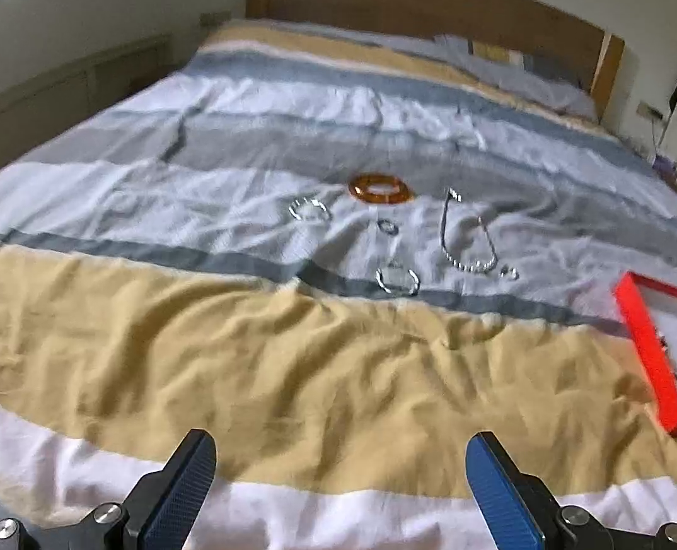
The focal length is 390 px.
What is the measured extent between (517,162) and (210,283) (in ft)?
2.038

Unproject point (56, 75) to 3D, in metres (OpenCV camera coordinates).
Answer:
(-1.036, -0.799, 1.029)

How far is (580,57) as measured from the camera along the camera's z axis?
1429 millimetres

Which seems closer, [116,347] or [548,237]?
[116,347]

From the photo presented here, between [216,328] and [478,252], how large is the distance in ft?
0.916

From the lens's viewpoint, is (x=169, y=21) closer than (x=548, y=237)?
No

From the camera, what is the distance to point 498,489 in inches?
3.14

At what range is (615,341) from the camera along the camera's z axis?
325mm

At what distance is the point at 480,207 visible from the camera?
48.0 centimetres

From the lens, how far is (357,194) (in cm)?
46.7

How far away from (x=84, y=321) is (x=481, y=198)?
1.607ft

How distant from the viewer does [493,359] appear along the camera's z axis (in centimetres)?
29.1

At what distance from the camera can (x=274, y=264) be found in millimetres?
342

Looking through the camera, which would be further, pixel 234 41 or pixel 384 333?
pixel 234 41

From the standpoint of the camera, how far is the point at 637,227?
559 mm

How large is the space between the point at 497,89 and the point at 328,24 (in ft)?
2.714

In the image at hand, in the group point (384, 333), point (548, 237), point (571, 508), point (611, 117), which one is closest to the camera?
point (571, 508)

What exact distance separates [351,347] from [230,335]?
0.091 metres

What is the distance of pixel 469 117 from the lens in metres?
0.896

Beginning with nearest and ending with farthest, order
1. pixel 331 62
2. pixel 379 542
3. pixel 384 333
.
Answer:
pixel 379 542
pixel 384 333
pixel 331 62

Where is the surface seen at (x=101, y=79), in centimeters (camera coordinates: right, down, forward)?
(-100.5, -88.9, 129.8)

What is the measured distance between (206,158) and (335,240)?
0.870 ft

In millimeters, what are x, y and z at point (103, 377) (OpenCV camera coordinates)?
(-172, 69, 238)
